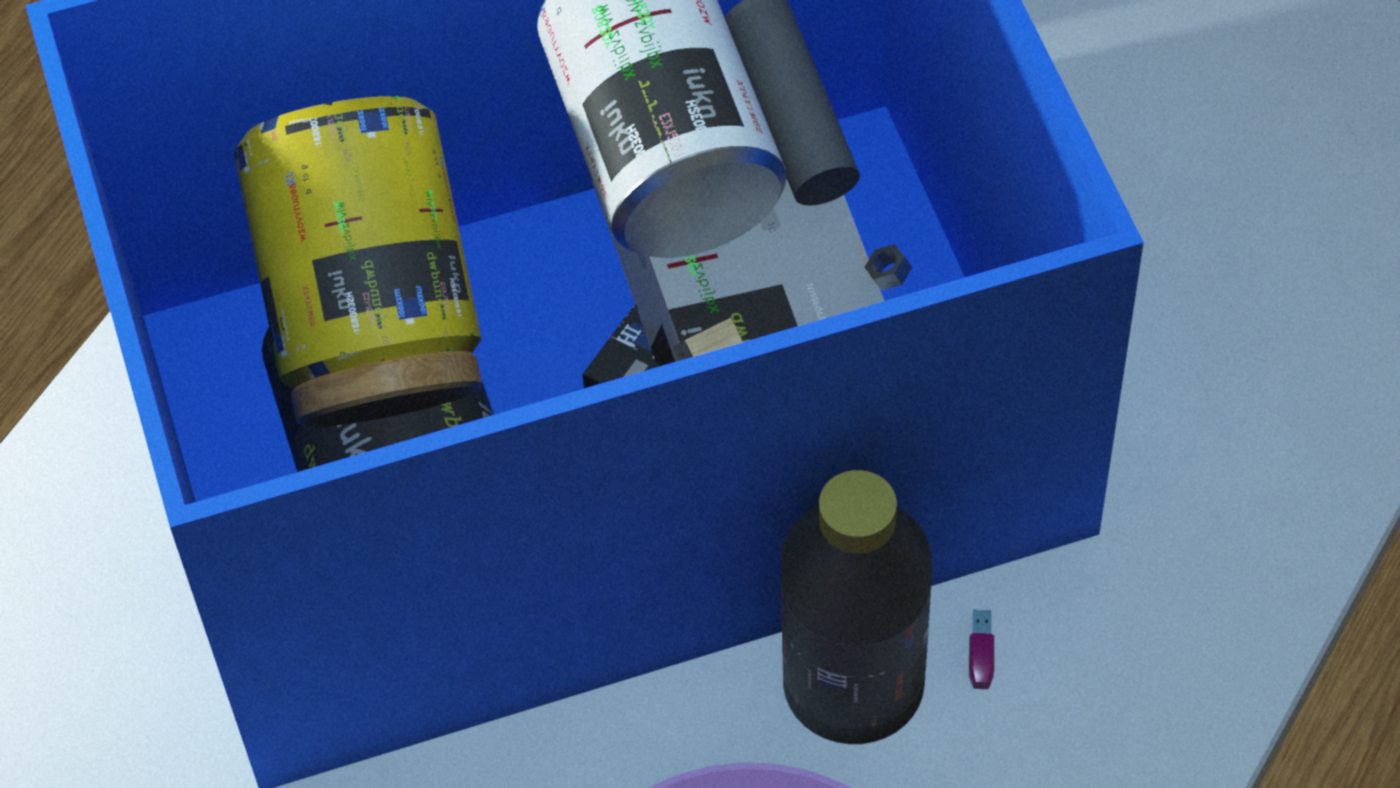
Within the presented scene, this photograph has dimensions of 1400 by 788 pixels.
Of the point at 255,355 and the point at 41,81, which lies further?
the point at 41,81

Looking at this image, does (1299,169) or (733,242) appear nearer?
(733,242)

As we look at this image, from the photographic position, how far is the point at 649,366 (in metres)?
1.33

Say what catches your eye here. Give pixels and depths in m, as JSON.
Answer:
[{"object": "bottle", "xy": [855, 612], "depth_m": 1.233}, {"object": "jar", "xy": [360, 260], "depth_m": 1.237}]

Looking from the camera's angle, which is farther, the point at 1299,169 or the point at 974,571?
the point at 1299,169

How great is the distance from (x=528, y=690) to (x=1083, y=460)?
0.830 feet

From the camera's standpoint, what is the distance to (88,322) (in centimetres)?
255.1

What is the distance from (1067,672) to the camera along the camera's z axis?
4.389 ft

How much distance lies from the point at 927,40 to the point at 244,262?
0.33 m

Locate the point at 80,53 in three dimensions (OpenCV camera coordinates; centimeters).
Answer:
(-25.6, -14.1, 129.3)

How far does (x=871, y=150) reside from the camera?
1.49 metres

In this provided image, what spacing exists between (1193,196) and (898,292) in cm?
15.0

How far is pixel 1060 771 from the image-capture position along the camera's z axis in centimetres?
131.3

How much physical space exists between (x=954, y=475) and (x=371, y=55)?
0.31 m

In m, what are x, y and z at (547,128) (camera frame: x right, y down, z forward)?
(-0.070, -0.121, 1.433)

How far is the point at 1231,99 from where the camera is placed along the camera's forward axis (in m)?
1.50

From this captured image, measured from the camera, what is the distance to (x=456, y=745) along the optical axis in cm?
132.8

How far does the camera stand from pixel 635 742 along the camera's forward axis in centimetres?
132.6
